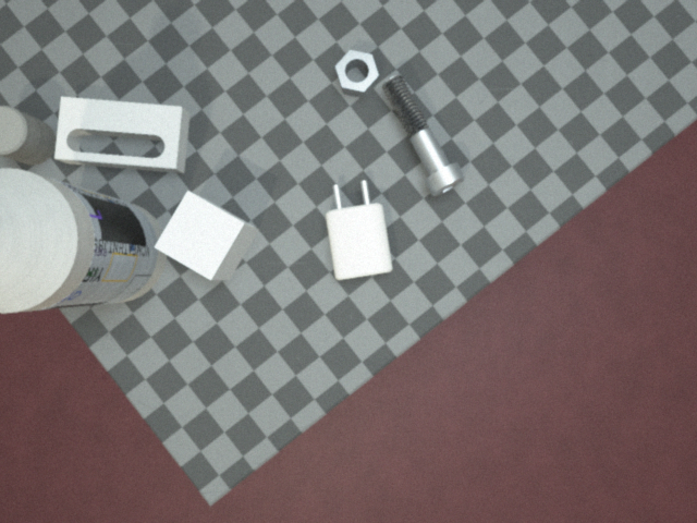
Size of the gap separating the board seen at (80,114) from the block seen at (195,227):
26 millimeters
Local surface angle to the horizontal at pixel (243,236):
90 degrees
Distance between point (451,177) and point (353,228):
71 millimeters
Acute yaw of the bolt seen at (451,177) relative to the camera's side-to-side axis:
62 degrees
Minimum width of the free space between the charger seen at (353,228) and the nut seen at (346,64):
58 millimeters
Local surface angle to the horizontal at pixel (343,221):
0 degrees
